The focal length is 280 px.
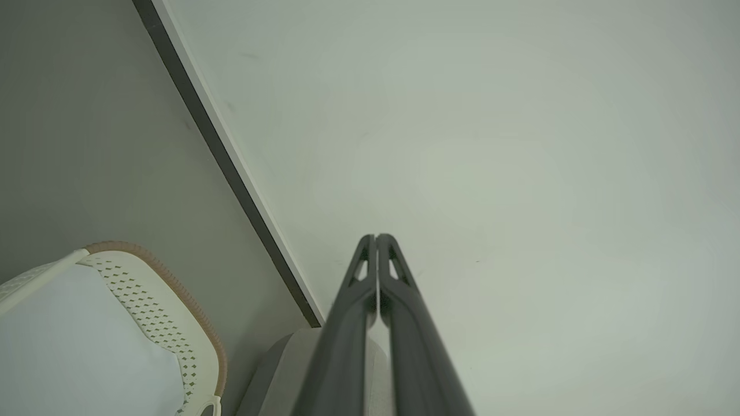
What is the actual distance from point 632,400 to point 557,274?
0.873 meters

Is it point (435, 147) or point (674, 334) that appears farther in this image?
point (674, 334)

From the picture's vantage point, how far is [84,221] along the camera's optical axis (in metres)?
0.411

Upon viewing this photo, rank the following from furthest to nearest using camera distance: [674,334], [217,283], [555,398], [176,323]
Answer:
[555,398], [674,334], [217,283], [176,323]

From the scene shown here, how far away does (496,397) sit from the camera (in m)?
1.171

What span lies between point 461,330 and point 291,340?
570 millimetres

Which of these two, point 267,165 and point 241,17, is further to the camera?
point 267,165

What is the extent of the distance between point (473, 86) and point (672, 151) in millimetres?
467

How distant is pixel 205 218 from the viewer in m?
0.646

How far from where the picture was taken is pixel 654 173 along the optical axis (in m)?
0.608

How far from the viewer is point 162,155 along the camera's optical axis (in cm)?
55.7

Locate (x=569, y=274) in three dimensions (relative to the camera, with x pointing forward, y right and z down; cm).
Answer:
(78.1, 56.0, 15.1)

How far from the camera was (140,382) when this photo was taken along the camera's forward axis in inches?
15.58

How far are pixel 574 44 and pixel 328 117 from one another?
1.614 ft

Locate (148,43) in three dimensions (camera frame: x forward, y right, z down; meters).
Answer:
(0.551, -0.454, -0.365)

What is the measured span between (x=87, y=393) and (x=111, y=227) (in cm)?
24.7

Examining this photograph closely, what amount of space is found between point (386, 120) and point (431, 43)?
0.165m

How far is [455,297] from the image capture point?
0.876m

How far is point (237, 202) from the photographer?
29.77 inches

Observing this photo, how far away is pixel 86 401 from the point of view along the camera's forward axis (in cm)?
32.8

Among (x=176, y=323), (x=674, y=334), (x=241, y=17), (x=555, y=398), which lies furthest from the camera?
(x=555, y=398)

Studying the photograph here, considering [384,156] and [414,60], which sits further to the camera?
[384,156]

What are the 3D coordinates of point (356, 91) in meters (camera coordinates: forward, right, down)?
(0.582, -0.028, -0.269)
